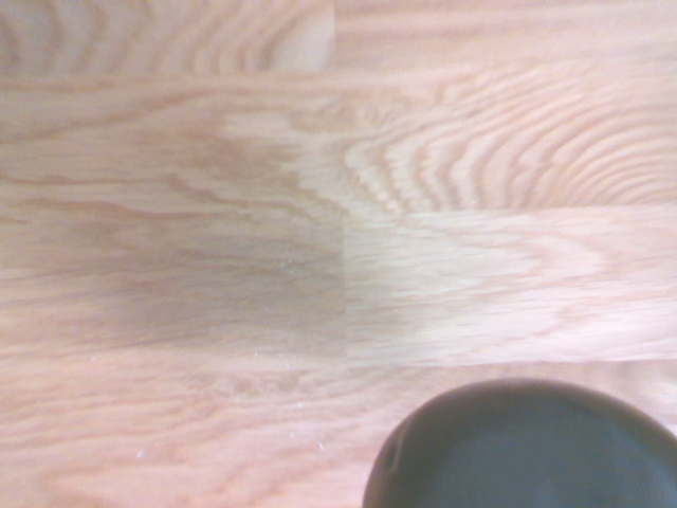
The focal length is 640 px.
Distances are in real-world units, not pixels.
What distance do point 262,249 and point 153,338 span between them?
0.142 feet

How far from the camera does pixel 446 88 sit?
198 millimetres

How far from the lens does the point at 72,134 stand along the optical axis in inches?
7.81

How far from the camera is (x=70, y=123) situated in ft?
0.651

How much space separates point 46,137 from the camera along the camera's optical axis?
19.8 cm

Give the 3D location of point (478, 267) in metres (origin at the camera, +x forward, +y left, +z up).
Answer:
(0.198, -0.043, -0.006)

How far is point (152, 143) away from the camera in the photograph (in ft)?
0.652

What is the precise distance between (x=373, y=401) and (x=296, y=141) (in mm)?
83

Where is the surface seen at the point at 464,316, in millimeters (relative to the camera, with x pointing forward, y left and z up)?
(197, -38, -21)

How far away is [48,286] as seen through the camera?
7.82 inches

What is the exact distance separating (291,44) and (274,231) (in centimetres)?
5.8

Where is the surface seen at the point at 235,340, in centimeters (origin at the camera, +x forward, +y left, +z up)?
(19.7, 3.2, -2.8)

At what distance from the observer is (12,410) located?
0.650ft

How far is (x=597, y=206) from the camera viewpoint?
19.7 cm

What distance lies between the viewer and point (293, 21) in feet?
0.650

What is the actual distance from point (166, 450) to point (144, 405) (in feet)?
0.050

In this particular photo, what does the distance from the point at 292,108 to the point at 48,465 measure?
13.3cm

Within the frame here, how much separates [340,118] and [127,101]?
0.066 metres
